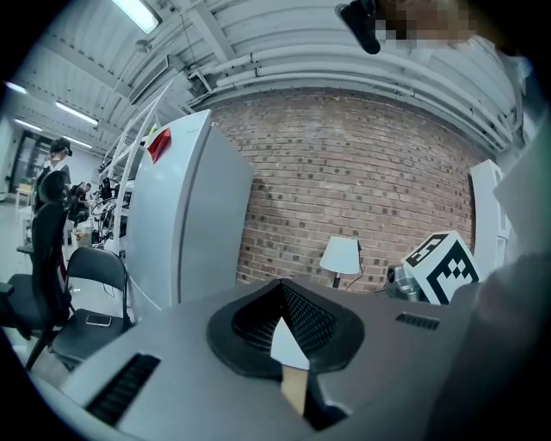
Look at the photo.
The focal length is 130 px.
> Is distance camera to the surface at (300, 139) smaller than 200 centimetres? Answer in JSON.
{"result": true}
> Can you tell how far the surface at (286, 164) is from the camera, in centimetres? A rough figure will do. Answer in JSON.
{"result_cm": 94}
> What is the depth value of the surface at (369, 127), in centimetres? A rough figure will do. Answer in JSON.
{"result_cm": 80}
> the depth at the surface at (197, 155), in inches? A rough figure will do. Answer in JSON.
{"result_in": 17}
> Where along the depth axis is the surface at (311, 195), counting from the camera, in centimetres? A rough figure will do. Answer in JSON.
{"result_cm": 88}
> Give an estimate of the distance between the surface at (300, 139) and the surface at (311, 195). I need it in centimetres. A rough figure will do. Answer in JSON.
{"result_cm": 47}
